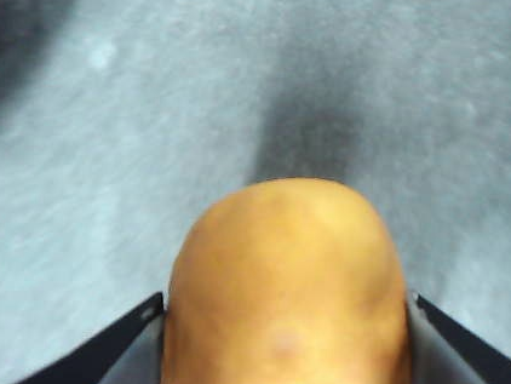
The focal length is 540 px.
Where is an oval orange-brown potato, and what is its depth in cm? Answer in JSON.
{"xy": [288, 355], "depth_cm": 9.7}
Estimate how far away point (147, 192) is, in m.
0.172
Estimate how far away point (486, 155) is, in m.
0.159
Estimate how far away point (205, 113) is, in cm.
16.5
